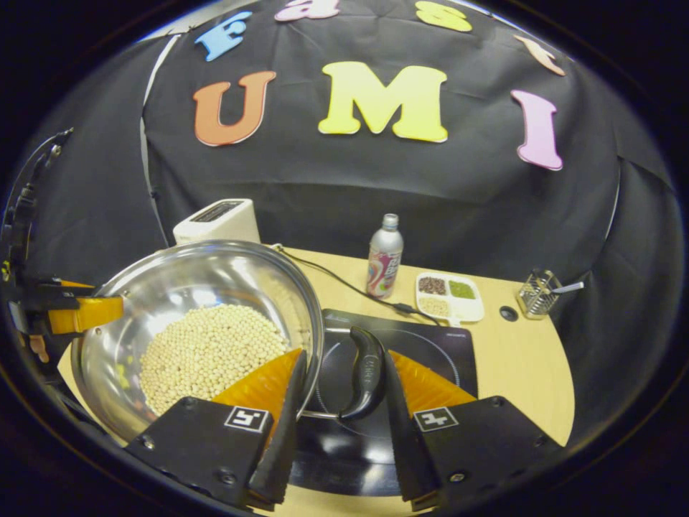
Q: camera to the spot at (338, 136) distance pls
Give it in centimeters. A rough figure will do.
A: Close to 58 cm.
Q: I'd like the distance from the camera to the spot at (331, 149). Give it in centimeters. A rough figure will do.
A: The depth is 61 cm.
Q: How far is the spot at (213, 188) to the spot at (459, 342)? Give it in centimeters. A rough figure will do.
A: I get 91 cm.
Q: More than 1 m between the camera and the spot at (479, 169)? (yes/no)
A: No.
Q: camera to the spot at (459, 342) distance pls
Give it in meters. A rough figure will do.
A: Looks like 0.32 m.
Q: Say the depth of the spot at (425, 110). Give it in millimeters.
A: 489 mm.
